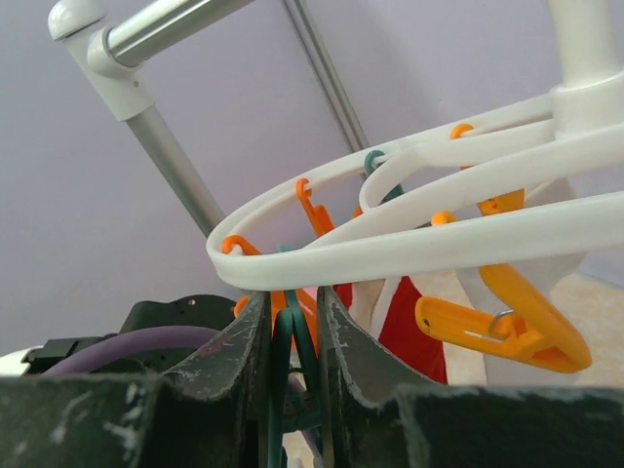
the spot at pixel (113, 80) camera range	23.2 cm.
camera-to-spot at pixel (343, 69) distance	80.0 cm.
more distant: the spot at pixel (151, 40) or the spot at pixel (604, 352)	The spot at pixel (604, 352).
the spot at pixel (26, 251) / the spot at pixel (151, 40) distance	61.8 cm.
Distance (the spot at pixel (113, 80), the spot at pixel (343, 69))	63.5 cm.
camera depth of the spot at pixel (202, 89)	73.4 cm.
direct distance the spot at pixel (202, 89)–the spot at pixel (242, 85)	7.5 cm.
